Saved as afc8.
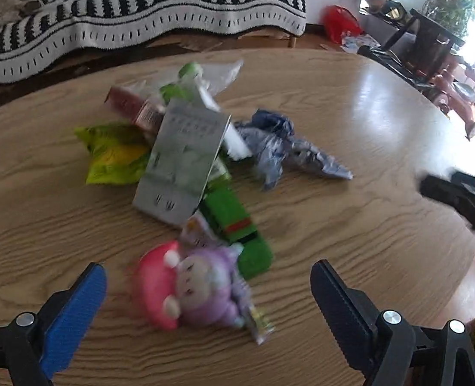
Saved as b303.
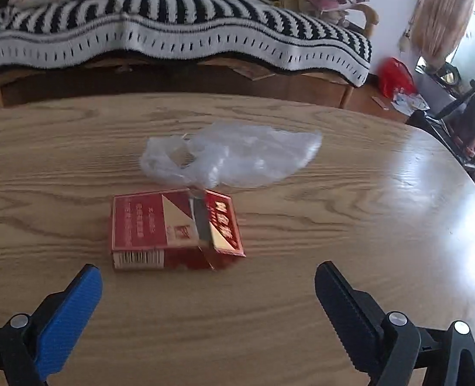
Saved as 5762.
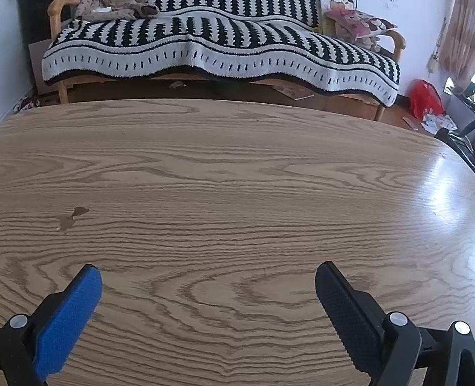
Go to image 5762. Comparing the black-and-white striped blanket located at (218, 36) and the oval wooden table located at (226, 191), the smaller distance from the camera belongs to the oval wooden table.
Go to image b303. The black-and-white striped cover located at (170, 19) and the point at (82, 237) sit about 0.802 meters from each other.
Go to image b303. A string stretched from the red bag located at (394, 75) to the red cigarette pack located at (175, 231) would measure 2.400 meters.
